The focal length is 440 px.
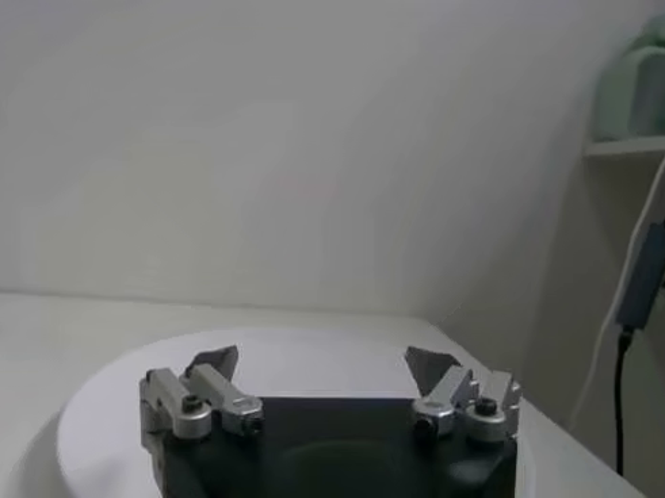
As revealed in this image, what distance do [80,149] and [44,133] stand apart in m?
0.05

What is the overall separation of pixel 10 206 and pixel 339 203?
0.44 metres

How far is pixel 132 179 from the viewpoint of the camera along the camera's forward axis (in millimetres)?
574

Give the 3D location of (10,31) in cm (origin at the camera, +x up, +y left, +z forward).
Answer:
(27.1, 40.2, 52.3)

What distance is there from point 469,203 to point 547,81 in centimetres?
20.4

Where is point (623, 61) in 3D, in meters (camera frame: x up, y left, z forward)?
(0.263, -0.407, 0.647)

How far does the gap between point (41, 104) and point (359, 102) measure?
41.5 centimetres

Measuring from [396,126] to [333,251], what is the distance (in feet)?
0.64

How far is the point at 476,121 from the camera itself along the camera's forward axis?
2.110ft

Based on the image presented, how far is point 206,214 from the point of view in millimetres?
598

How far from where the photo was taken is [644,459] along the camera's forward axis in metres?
0.78

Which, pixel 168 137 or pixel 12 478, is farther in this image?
pixel 168 137

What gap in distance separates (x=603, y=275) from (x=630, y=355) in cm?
14.4

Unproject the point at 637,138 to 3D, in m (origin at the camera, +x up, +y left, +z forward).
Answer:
(0.154, -0.423, 0.644)

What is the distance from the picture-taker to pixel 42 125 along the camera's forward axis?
546mm

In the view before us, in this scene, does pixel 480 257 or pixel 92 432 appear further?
pixel 480 257

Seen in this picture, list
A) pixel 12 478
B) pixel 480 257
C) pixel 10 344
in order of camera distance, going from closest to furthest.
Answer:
pixel 12 478, pixel 10 344, pixel 480 257

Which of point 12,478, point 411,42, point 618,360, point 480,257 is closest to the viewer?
point 12,478

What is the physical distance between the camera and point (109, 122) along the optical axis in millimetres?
558

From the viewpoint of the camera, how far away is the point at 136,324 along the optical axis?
51.2 cm

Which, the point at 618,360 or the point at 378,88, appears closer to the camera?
the point at 618,360

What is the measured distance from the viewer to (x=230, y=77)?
0.57m

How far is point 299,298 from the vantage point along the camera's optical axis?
0.64m
